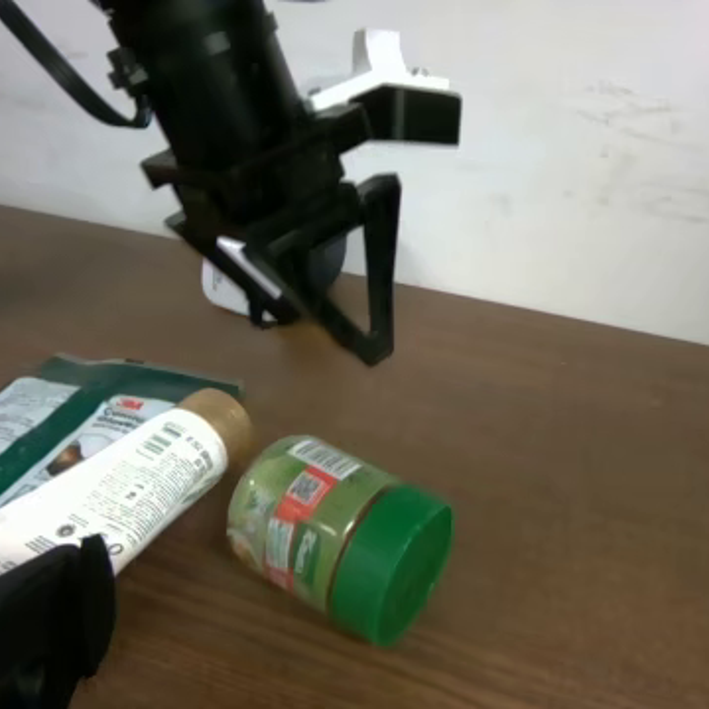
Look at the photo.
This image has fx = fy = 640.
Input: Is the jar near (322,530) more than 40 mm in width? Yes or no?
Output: Yes
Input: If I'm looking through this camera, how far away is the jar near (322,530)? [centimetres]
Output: 26
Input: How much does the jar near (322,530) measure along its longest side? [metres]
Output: 0.10
